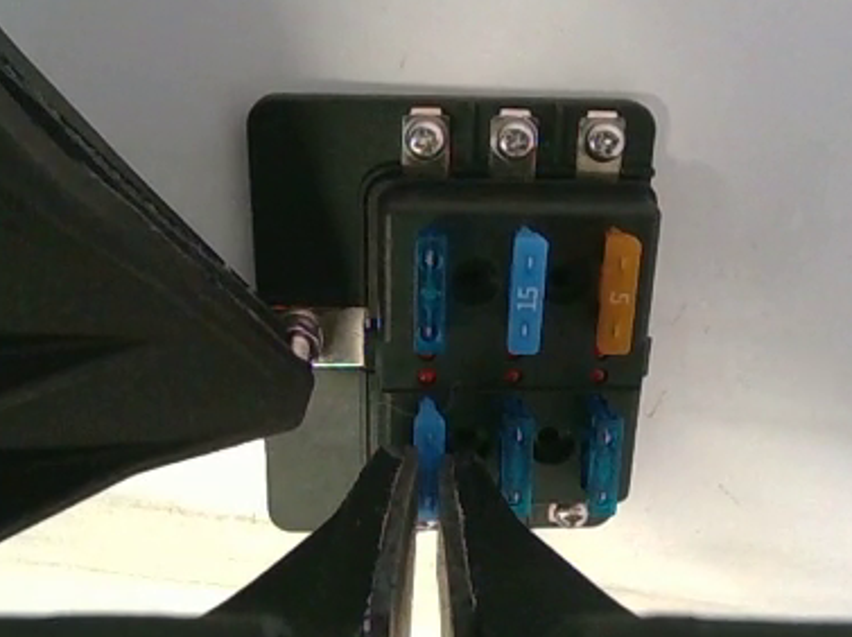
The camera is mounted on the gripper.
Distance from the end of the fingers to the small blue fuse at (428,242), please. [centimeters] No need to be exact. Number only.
4
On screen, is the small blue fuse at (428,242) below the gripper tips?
no
